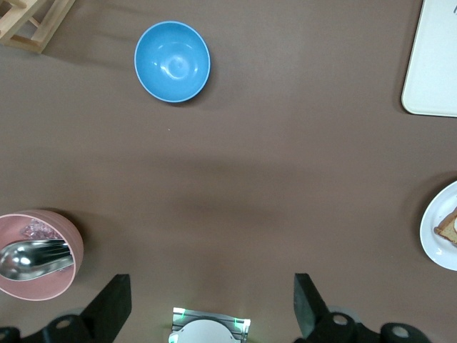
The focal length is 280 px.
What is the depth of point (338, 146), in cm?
56.5
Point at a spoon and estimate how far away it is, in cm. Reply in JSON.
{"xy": [26, 260], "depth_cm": 57.8}
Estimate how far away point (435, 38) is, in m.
0.506
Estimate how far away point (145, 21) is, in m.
0.515
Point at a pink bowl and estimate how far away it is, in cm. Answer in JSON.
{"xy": [45, 287], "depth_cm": 59.7}
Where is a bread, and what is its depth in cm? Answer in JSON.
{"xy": [446, 230], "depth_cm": 58.1}
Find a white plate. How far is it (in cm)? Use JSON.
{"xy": [438, 248], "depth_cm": 60.0}
